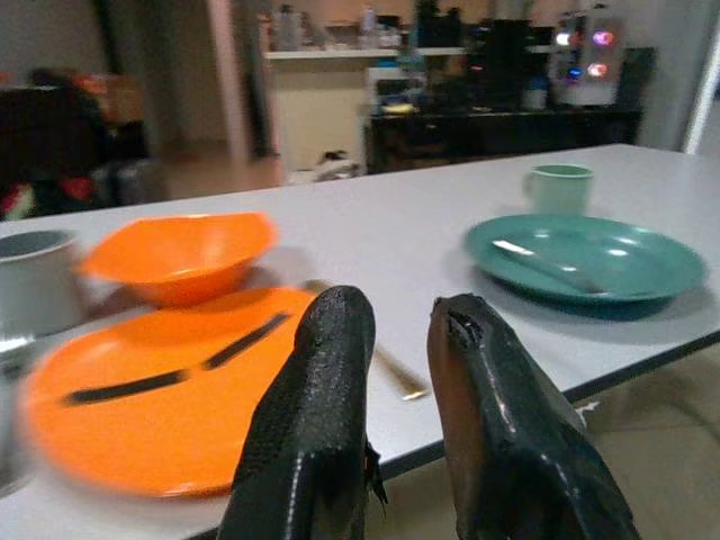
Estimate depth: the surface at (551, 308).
approximately 41.6 cm

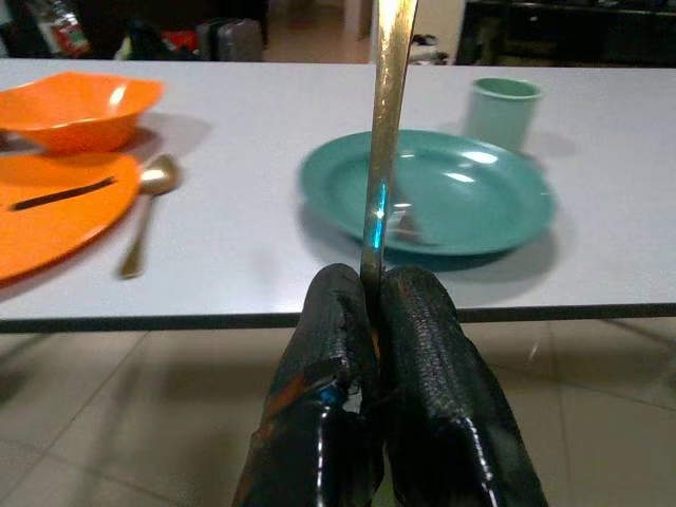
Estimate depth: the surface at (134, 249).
approximately 33.9 cm

